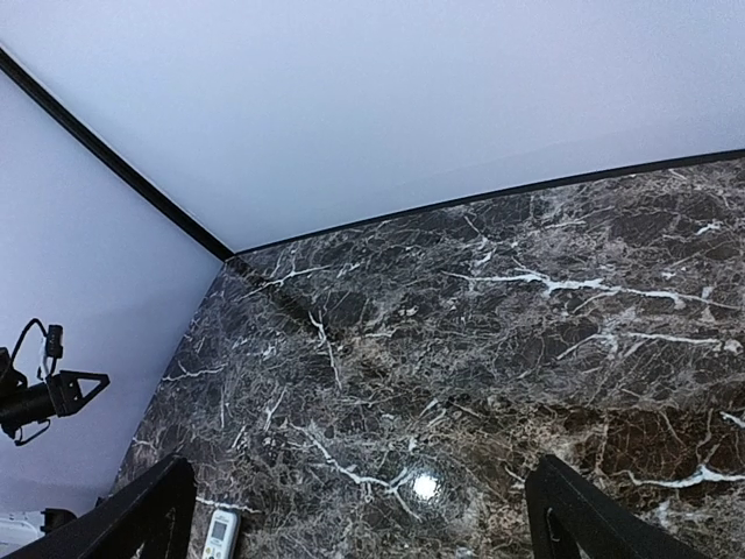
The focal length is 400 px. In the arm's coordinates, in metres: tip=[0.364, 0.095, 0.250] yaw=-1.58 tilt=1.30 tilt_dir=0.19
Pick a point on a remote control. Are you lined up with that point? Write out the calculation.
Remote control: at (224, 524)
Spot straight below the gripper: (555, 537)
Gap right in the image ≈ -0.377 m
Gap up in the image ≈ 0.053 m
Image right, in the arm's axes = (cos(yaw), sin(yaw)) = (cos(-1.58), sin(-1.58)) = (-0.009, -1.000)
Image up, in the arm's axes = (-sin(yaw), cos(yaw)) = (1.000, -0.009)
Move = gap right · image right + gap up · image up = -0.377 · (-0.009, -1.000) + 0.053 · (1.000, -0.009) = (0.056, 0.377) m
New position = tip + move = (0.364, 0.095) + (0.056, 0.377) = (0.420, 0.472) m
Length of the move = √(0.056² + 0.377²) = 0.381 m
Lined up (within 0.02 m)? 0.381 ≥ 0.02, so no
